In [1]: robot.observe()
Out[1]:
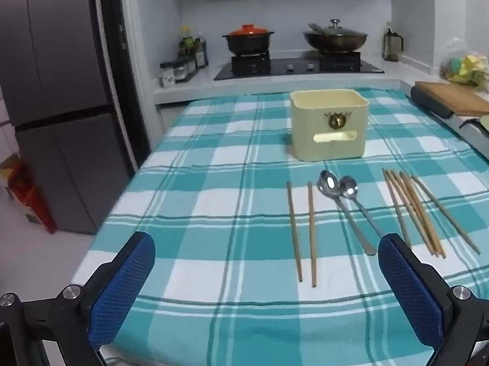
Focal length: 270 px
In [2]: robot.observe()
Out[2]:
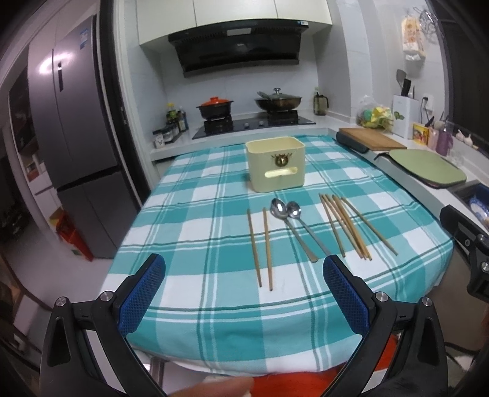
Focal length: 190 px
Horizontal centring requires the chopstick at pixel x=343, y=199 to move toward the left.
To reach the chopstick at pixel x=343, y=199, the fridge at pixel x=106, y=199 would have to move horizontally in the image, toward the right.
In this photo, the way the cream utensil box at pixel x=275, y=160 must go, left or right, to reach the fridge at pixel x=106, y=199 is left.
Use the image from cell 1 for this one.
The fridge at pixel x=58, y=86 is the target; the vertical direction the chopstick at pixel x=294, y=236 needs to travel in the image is up.
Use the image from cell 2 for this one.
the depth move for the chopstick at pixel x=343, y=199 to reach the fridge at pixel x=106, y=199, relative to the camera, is farther
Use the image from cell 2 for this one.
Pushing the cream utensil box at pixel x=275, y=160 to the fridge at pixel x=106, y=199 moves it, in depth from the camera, farther
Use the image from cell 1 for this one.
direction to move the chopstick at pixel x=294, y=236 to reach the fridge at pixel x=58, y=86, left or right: left
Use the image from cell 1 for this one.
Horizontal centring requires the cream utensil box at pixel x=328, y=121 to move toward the left.
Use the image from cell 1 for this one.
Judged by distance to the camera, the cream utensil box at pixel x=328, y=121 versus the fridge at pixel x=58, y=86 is closer.
